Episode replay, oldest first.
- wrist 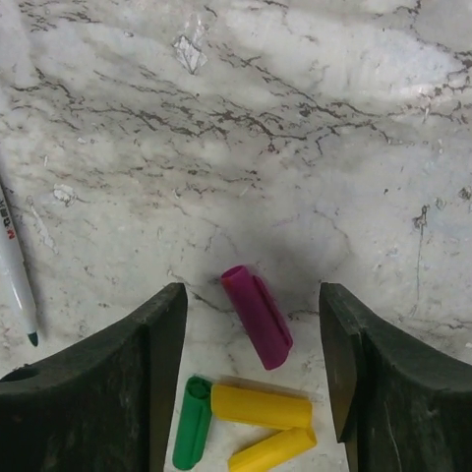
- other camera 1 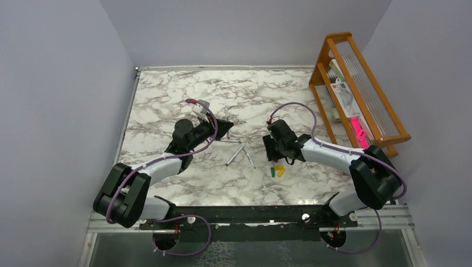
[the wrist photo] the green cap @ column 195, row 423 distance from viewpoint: 18 centimeters.
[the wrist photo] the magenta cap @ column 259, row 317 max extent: 4 centimeters.
